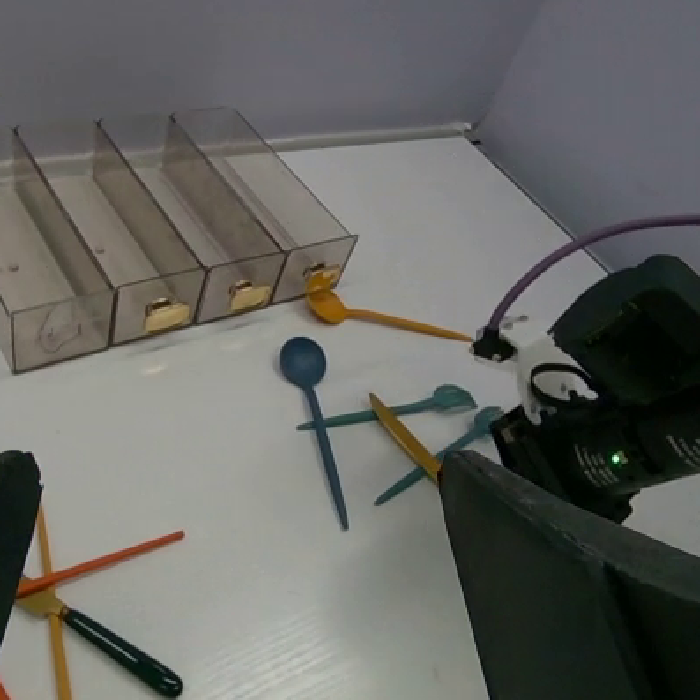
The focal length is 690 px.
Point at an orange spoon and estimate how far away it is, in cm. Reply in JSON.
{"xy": [327, 307], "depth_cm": 63.7}
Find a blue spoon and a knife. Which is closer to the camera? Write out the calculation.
Blue spoon: at (300, 360), depth ≈ 58.1 cm
Knife: at (41, 603), depth ≈ 41.5 cm
Depths: 41.5 < 58.1
Closer to the camera: knife
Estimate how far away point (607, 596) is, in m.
0.080
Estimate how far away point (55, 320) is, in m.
0.498
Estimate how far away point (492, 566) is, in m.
0.120
